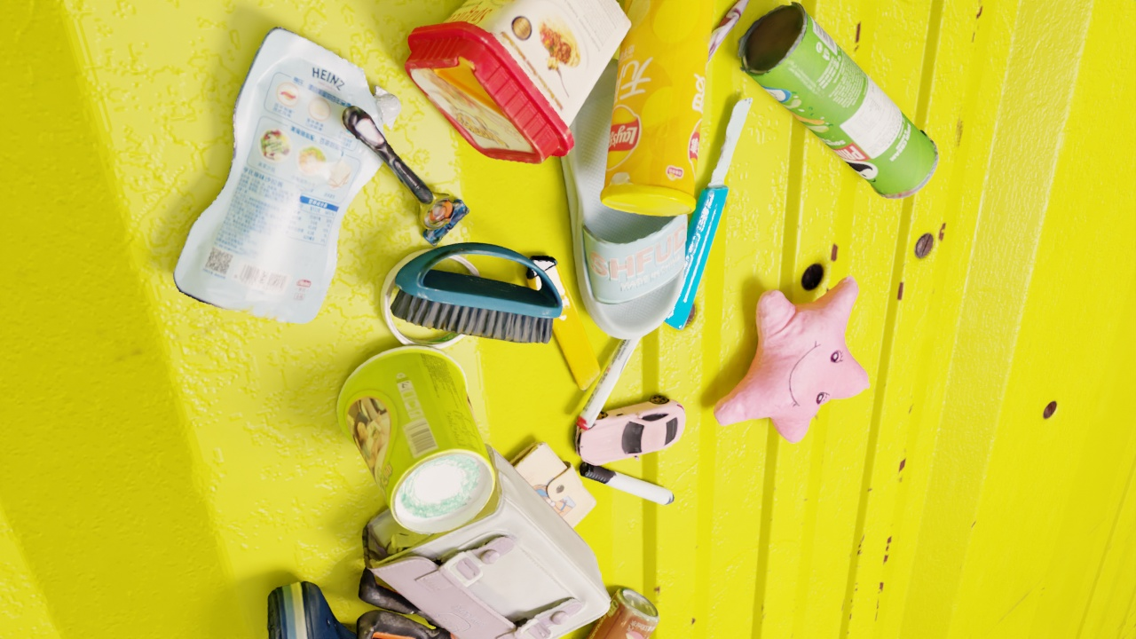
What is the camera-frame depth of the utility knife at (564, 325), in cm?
73.4
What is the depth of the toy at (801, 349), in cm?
85.9
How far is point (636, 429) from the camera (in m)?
0.79
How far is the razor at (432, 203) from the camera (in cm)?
59.4
